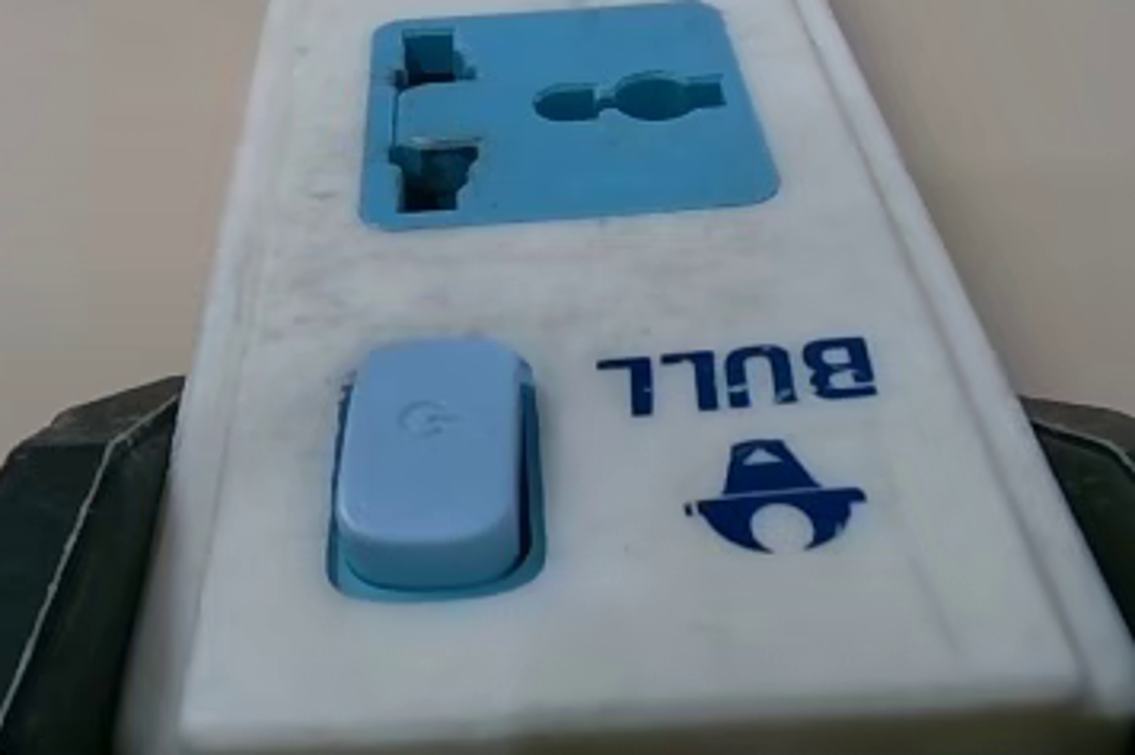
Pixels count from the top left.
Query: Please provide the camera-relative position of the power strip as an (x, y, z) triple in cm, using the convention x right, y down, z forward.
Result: (0.8, 1.6, 6.9)
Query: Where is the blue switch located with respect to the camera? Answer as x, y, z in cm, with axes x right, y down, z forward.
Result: (-0.2, 1.0, 7.1)
